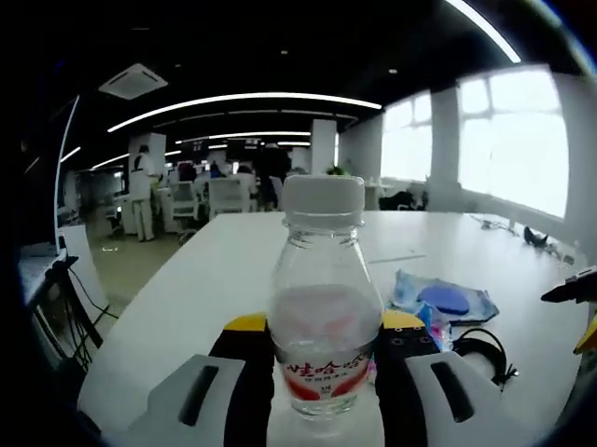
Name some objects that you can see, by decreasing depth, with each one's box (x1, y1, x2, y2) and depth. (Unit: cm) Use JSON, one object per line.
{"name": "green potted plant", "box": [326, 165, 348, 176], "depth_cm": 360.9}
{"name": "white office chair", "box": [209, 178, 251, 220], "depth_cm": 239.6}
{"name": "white office chair", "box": [171, 182, 199, 245], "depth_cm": 239.0}
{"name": "white office chair", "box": [270, 176, 284, 210], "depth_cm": 205.1}
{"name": "blue wet wipes pack", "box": [391, 270, 499, 324], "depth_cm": 27.5}

